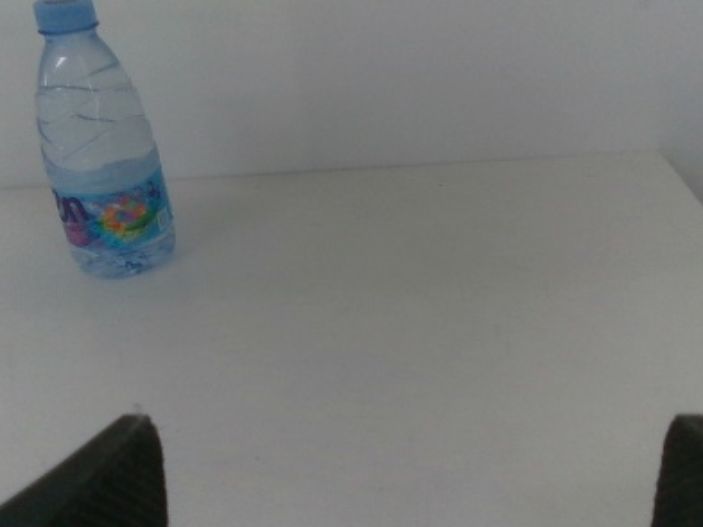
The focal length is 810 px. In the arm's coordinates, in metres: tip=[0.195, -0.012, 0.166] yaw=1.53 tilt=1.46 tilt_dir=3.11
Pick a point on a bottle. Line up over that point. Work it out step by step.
Bottle: pixel (99, 146)
Spot straight below the gripper: below the picture
Error right in the picture ≈ -0.169 m
Error up in the picture ≈ 0.361 m
Picture right, in the arm's axes = (cos(yaw), sin(yaw)) = (cos(1.53), sin(1.53)) = (0.041, 0.999)
Picture up, in the arm's axes = (-sin(yaw), cos(yaw)) = (-0.999, 0.041)
Move = error right × picture right + error up × picture up = -0.169 × (0.041, 0.999) + 0.361 × (-0.999, 0.041) = (-0.368, -0.154) m
Goal = tip + move = (0.195, -0.012) + (-0.368, -0.154) = (-0.173, -0.166) m
Length of the move = √((-0.368)² + (-0.154)²) = 0.399 m
Lined up already (within 0.02 m)? 0.399 ≥ 0.02, so no
